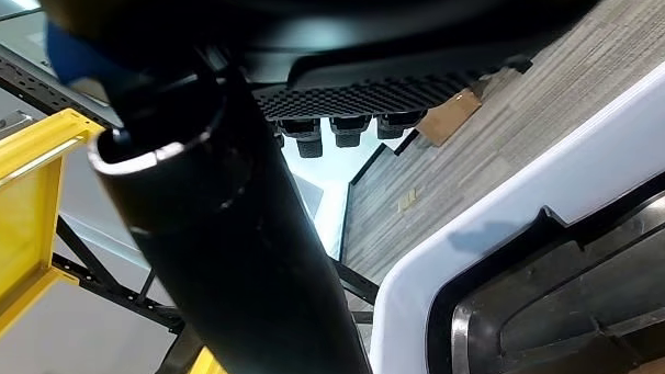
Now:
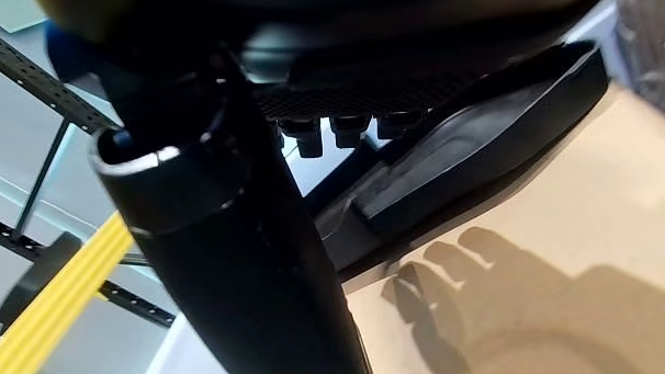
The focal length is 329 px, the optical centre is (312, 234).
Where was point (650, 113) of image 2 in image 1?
out of view
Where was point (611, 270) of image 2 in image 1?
out of view
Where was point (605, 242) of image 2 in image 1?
out of view
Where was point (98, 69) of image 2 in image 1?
on the gripper
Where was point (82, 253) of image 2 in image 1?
hidden
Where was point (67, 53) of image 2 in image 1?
on the gripper
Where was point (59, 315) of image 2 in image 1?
out of view
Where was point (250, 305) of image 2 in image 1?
on the gripper
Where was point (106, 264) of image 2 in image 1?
hidden
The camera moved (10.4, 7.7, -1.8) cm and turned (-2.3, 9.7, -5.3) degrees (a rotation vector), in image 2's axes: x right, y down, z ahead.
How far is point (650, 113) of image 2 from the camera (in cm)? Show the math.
In image 1: out of view, so can't triangulate
Estimated depth ≈ 13.0 cm
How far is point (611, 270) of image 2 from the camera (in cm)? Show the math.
In image 1: out of view, so can't triangulate
Estimated depth ≈ 11.2 cm
